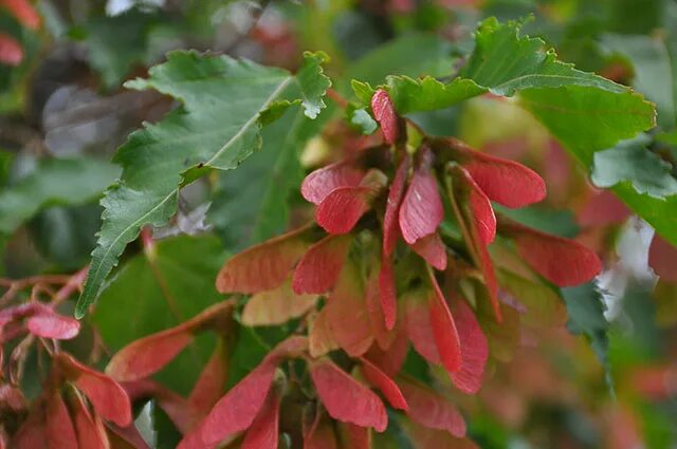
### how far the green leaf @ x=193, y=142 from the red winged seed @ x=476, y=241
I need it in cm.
Roughly 5.1cm

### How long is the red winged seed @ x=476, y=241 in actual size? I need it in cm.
Roughly 2.4cm

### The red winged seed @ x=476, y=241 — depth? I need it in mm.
Roughly 218mm

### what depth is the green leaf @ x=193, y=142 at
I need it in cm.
Roughly 23.6cm

